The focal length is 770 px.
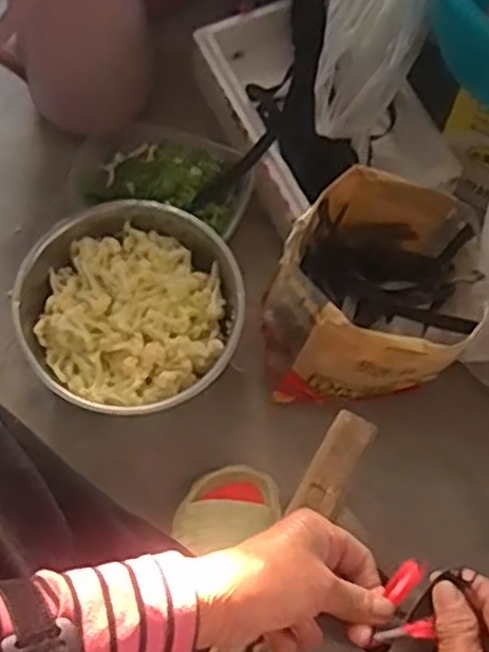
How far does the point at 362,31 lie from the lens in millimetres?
857

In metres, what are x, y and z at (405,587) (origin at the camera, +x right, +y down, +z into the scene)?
(0.096, 0.156, 0.447)

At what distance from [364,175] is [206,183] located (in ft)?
0.80

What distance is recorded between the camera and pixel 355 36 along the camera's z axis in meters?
0.86

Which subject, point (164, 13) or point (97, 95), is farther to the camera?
point (164, 13)

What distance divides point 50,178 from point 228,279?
0.28 meters

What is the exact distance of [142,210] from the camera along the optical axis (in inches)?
34.71

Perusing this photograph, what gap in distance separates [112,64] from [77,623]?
72.3 centimetres

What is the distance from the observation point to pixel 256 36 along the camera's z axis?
1.04 metres

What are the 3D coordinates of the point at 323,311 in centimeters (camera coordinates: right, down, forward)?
(6.8, -0.9, 69.3)

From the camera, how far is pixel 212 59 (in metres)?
0.97

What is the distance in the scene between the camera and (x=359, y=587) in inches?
17.19

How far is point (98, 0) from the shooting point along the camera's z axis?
855 mm

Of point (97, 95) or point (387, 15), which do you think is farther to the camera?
point (97, 95)

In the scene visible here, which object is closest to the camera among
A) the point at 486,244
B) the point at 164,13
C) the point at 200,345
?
the point at 486,244

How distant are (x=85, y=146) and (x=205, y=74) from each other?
167 millimetres

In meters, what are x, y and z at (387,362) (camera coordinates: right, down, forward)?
(0.130, 0.038, 0.725)

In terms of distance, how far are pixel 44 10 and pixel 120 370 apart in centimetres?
35.9

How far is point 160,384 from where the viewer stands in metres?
0.82

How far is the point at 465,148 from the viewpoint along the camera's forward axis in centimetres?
94.0

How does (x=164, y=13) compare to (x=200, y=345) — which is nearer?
(x=200, y=345)

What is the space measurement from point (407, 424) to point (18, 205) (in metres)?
0.54

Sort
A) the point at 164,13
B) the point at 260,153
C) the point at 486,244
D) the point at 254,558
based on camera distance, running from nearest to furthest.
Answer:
1. the point at 254,558
2. the point at 486,244
3. the point at 260,153
4. the point at 164,13
